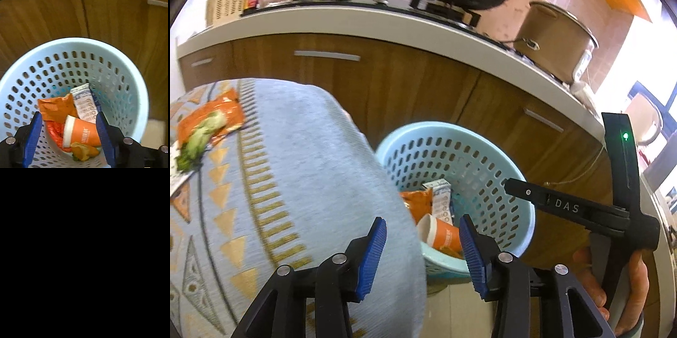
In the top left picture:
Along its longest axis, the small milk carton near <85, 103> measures 4.2 inches.
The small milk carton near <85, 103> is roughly 2.3 inches across.
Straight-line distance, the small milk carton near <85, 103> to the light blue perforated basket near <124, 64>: 6.3 inches.
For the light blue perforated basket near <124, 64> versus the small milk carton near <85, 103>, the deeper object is the small milk carton.
